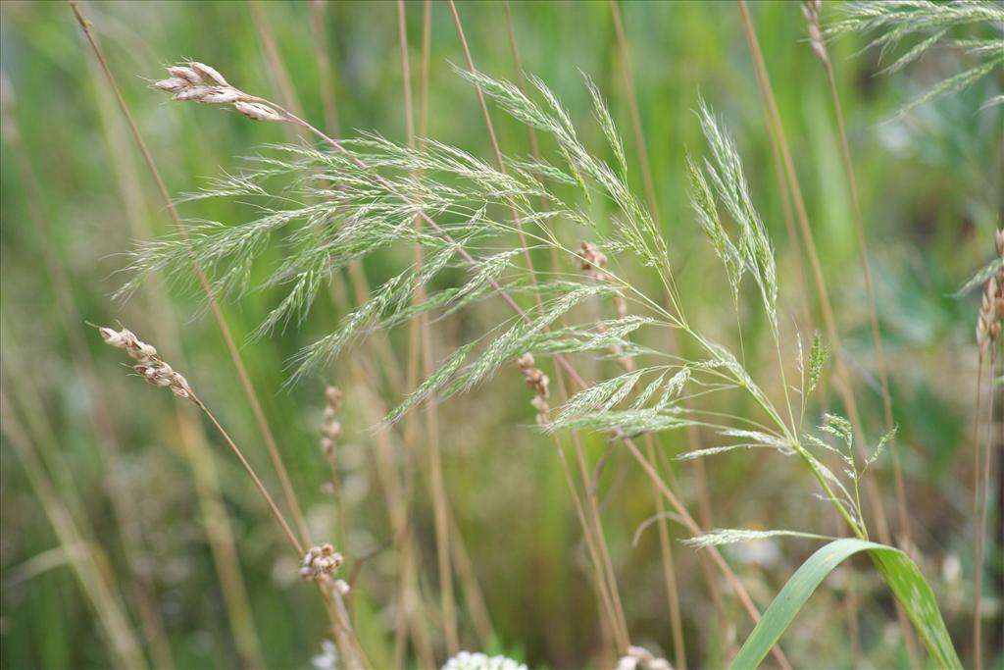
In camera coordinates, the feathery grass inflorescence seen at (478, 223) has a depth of 29.4 centimetres.
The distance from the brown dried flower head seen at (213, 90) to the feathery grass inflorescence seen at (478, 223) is 5.8 centimetres.
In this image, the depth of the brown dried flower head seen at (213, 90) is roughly 29.1 centimetres.
